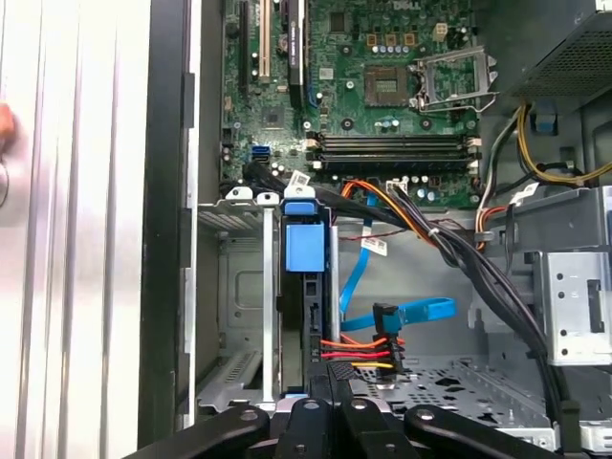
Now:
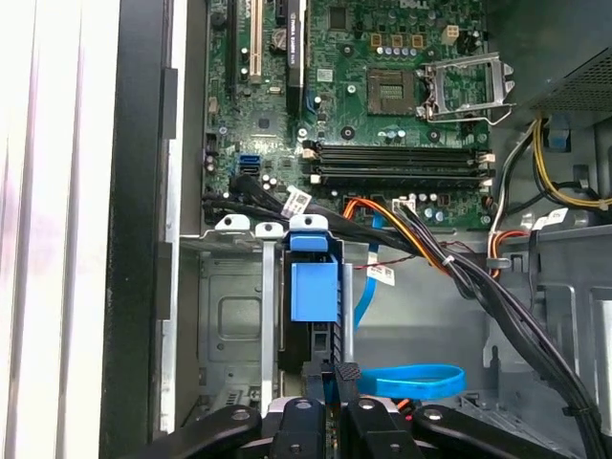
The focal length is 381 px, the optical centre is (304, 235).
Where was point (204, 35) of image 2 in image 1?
[220, 43]
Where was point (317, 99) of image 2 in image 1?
[319, 95]
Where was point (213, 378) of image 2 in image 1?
[232, 341]
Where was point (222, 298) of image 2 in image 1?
[238, 272]
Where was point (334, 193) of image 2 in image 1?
[334, 177]
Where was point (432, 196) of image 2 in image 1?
[424, 178]
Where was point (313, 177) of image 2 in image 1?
[315, 163]
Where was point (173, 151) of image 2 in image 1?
[192, 138]
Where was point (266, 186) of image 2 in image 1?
[275, 173]
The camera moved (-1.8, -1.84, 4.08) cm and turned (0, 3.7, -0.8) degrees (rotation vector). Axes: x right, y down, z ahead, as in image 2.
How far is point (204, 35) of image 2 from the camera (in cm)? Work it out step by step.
In image 1: (220, 43)
Lens distortion: small
Corrected for the turn = (220, 43) rotated by (0, -3.7, 0.8) degrees = (197, 39)
Shift in x = 197 - 204 = -7 px, too small to triangulate
Depth by eye ~ 31.0 cm
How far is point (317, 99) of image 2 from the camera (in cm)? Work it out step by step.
In image 1: (319, 95)
Lens distortion: small
Corrected for the turn = (319, 95) rotated by (0, -3.7, 0.8) degrees = (296, 95)
Shift in x = 296 - 317 = -21 px
Pixels from centre = 296 - 304 = -8 px
Depth = (focal length * move right - pixels from centre * move ahead) / shift = (381 * (-1.8) - (-8) * 4.08) / (-21) = (-685.8 - (-32.64)) / (-21) = -653.16 / (-21) = 31.1 cm
